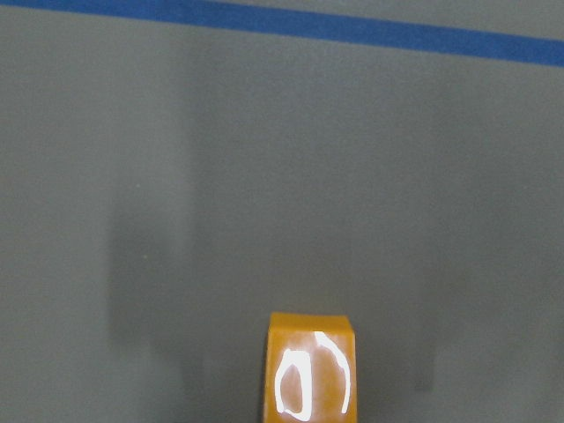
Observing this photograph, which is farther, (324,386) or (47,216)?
(47,216)

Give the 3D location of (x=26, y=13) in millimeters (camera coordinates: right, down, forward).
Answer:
(-101, -78, 160)

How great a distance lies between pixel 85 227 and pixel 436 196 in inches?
5.61

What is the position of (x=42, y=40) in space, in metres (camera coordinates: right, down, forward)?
(-0.095, -0.067, 0.161)

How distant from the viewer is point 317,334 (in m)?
0.147

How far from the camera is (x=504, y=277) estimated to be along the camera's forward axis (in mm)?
166

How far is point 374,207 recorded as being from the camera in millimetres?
164

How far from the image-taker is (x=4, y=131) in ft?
0.534

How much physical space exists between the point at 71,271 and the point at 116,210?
32 millimetres

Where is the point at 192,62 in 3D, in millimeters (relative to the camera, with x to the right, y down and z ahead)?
(-36, -59, 161)

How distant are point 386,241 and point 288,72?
7.8 cm

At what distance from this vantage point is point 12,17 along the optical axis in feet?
0.526

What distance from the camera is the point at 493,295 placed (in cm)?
16.6

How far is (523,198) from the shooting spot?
16.4 centimetres

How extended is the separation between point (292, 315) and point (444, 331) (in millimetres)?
63

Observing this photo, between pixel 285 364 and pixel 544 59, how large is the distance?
0.154 m

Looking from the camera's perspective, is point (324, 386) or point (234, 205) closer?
point (324, 386)

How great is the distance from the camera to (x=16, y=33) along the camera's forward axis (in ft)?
0.527

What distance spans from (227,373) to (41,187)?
10.7 centimetres

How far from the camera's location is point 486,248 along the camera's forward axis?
16.5 cm
